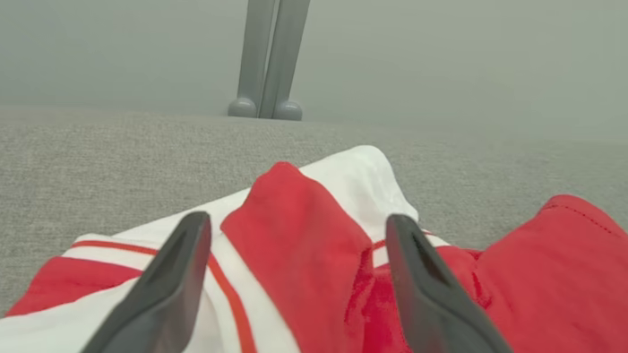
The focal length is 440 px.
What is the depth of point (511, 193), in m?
0.291
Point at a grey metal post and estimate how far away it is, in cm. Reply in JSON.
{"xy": [288, 5], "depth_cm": 54.5}
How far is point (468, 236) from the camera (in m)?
0.239
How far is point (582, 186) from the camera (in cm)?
32.1
